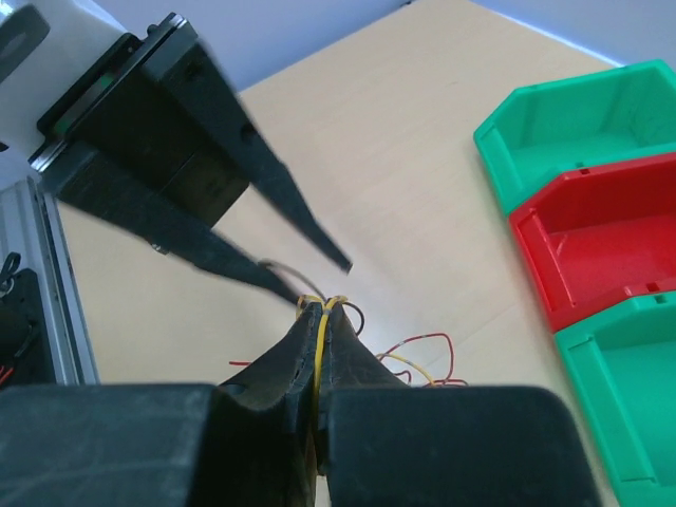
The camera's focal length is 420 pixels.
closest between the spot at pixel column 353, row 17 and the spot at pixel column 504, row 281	The spot at pixel column 504, row 281
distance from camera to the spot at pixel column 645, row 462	257 millimeters
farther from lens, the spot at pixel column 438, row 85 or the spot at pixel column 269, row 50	The spot at pixel column 269, row 50
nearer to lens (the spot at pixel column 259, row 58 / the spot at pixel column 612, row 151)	The spot at pixel column 612, row 151
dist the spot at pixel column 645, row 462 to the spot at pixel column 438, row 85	479 millimeters
